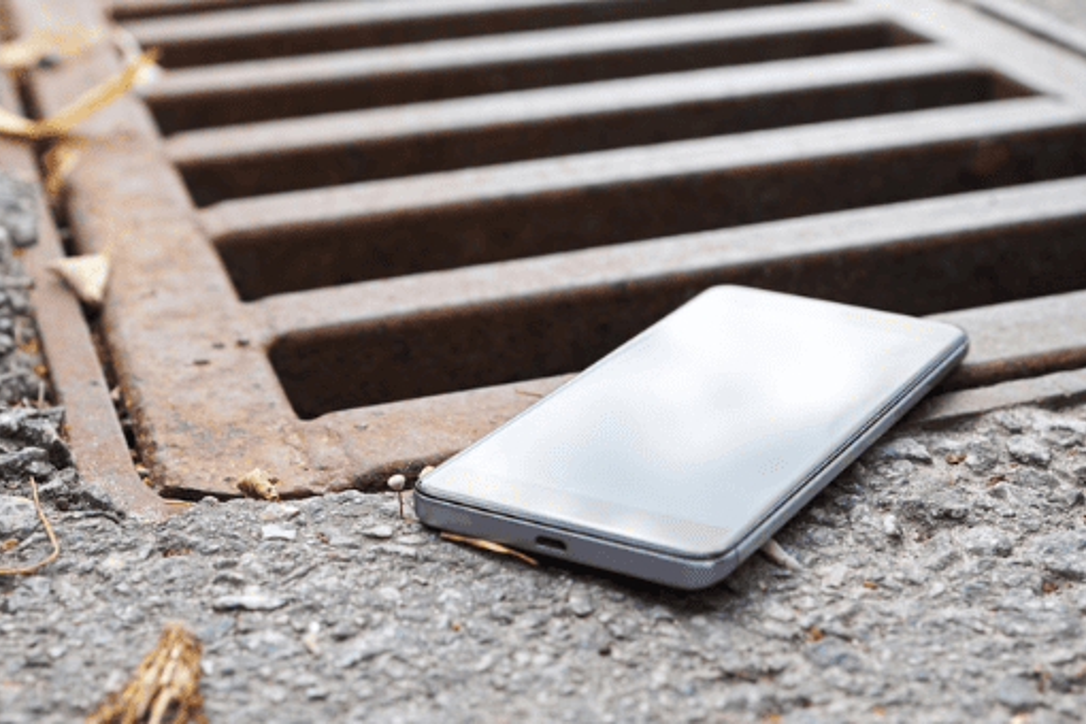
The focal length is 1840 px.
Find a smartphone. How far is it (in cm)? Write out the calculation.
Position in the image: (693, 435)
Endpoints: (429, 524), (961, 333)
Size in pixels = sqrt((961 - 429)**2 + (524 - 333)**2) = 565 px
Real size ~ 12.6 cm
Distance from the camera = focal length * real size / size in pixels = 1840 * 12.6 / 565 = 41.0 cm
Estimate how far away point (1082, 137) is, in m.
0.641
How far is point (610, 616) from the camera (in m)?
0.377
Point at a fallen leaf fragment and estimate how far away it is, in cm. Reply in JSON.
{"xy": [67, 113], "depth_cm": 63.7}
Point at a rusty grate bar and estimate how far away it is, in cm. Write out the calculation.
Position in the image: (569, 122)
Endpoints: (179, 167), (1023, 90)
Size in pixels = sqrt((1023 - 179)**2 + (167 - 90)**2) = 848 px
Real size ~ 29.7 cm
Distance from the camera = focal length * real size / size in pixels = 1840 * 29.7 / 848 = 64.4 cm
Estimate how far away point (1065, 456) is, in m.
0.435
